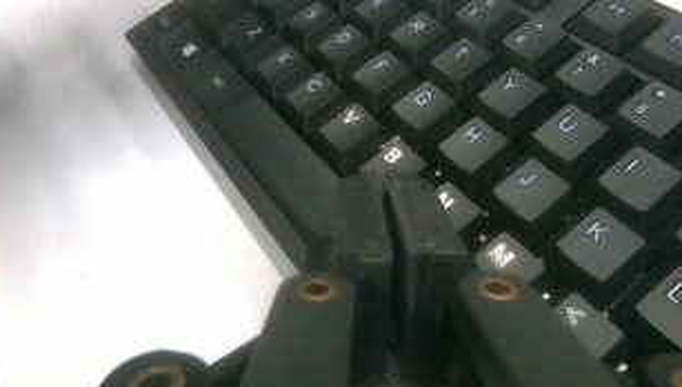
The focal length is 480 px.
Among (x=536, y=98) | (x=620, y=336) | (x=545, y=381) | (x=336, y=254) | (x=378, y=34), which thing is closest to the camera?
(x=545, y=381)

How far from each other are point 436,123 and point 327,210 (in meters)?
0.039

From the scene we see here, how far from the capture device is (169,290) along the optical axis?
0.145m

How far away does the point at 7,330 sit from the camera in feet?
0.489

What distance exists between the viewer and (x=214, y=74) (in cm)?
16.3

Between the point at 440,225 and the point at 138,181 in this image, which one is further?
the point at 138,181

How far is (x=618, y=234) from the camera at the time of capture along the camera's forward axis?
10.5 centimetres

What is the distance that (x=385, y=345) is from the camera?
0.076m

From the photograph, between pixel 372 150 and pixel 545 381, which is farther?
pixel 372 150

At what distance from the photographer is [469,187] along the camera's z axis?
4.75 inches

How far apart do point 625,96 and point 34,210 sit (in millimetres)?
193

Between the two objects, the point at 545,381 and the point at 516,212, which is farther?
the point at 516,212

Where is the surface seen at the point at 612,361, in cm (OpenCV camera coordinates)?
(5.3, 3.3, 9.5)

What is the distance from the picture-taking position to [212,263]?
146 mm

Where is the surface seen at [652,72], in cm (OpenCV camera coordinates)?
(8.3, -3.2, 12.8)

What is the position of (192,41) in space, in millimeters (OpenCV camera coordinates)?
(-55, -56, 175)

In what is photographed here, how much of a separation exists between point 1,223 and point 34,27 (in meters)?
0.116

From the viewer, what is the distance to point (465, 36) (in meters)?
0.149

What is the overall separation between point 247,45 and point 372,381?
0.414ft

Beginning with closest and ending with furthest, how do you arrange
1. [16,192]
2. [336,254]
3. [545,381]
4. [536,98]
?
[545,381], [336,254], [536,98], [16,192]

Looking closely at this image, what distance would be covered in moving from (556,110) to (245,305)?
3.94 inches

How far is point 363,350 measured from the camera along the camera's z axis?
74 millimetres

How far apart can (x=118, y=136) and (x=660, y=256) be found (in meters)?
0.176
